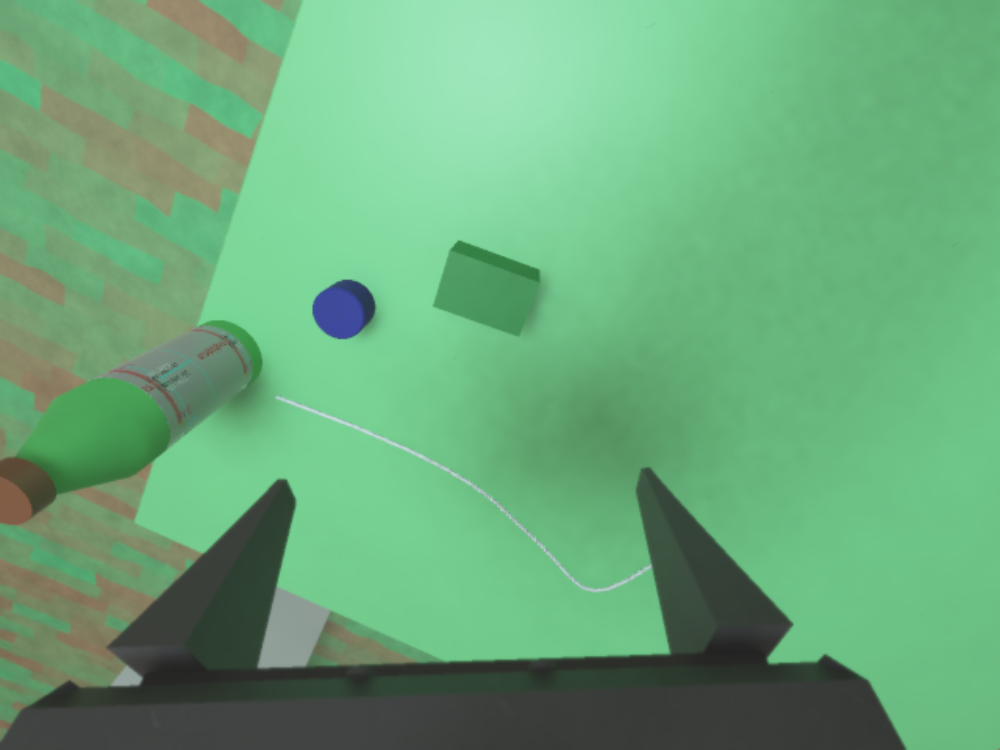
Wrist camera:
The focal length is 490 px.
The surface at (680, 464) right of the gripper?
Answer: yes
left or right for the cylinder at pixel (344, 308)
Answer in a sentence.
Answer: Relative to the end effector, the cylinder at pixel (344, 308) falls on the left.
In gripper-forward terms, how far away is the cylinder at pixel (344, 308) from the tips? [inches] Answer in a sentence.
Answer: To be level with the cylinder at pixel (344, 308), the gripper must still advance 8.2 inches.
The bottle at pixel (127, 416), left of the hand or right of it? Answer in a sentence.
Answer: The side of the gripper that the bottle at pixel (127, 416) is on is the left.
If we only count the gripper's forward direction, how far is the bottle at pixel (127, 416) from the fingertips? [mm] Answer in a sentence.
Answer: The forward offset of the bottle at pixel (127, 416) from the gripper's fingertips along the gripper's pointing direction is 108 millimetres.
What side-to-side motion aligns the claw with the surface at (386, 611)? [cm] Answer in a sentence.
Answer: With respect to the gripper tips, the lateral displacement of the surface at (386, 611) is 10.3 centimetres left.
